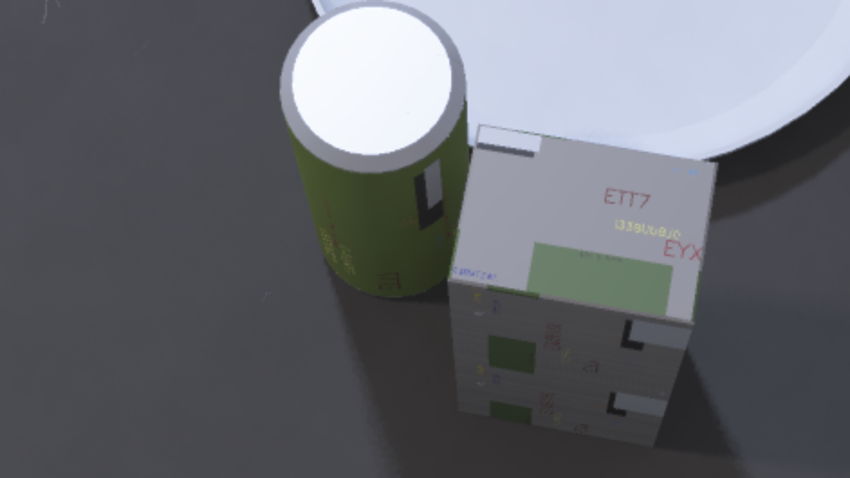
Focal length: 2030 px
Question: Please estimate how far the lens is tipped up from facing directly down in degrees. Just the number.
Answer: 18

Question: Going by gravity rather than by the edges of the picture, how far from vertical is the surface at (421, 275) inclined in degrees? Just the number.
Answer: 0

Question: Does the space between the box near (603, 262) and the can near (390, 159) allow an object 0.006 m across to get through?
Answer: Yes

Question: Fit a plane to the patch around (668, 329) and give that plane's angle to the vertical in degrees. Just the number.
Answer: 1

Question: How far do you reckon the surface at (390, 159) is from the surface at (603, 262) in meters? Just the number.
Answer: 0.071

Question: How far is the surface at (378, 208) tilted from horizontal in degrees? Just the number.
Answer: 90

